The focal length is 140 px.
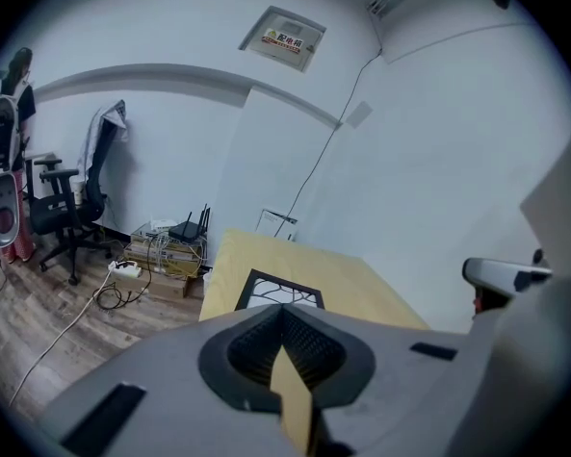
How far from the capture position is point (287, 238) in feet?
3.328

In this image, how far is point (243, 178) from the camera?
2.978 ft

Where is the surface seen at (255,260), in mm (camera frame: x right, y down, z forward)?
(-70, 75, 330)

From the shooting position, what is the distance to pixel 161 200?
0.862 meters

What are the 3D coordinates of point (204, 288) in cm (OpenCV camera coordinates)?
(-55.8, 41.6, 88.0)

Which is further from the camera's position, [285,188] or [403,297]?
[285,188]

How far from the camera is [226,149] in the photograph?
0.863 m

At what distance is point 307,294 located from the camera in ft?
0.879

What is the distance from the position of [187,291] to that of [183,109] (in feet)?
4.142

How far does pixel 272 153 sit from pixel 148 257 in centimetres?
104.1

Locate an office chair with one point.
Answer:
(74, 214)

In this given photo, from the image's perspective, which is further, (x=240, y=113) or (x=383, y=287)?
(x=240, y=113)

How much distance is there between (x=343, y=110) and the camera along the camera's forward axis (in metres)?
0.810

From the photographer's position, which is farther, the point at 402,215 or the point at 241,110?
the point at 241,110

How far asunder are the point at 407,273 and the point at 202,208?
1.226 metres

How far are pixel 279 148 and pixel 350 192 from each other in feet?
1.737

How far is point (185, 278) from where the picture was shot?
82.2 cm

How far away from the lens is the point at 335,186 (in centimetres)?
96.8
